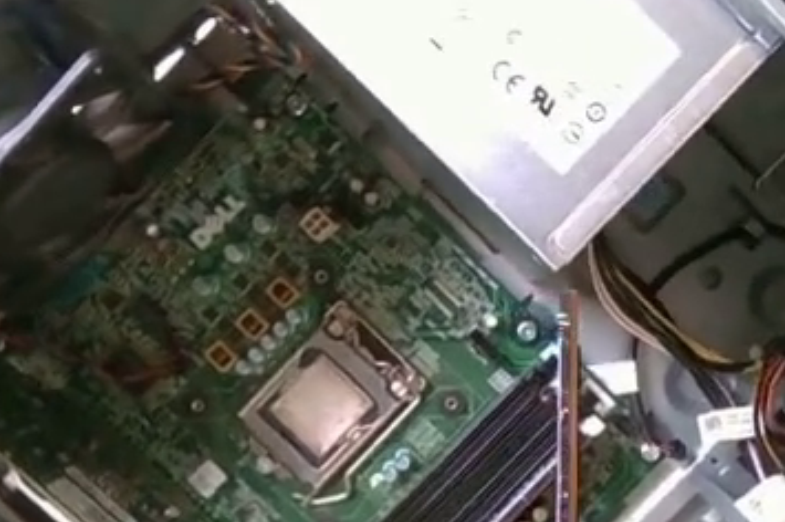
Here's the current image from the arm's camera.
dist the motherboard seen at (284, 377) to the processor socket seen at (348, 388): 27 millimeters
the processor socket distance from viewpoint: 360 millimeters
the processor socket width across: 68 millimeters
